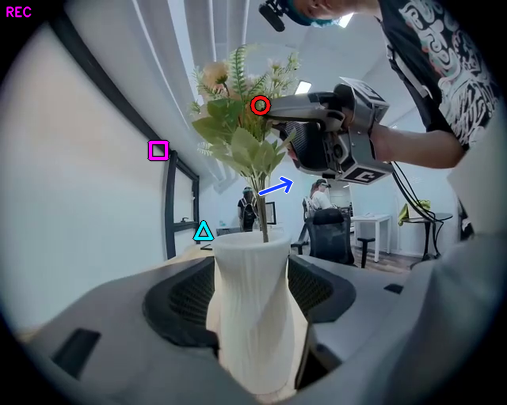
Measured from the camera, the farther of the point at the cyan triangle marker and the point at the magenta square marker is the point at the cyan triangle marker.
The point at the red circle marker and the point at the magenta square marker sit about 141 cm from each other.
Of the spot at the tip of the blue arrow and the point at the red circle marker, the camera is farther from the spot at the tip of the blue arrow.
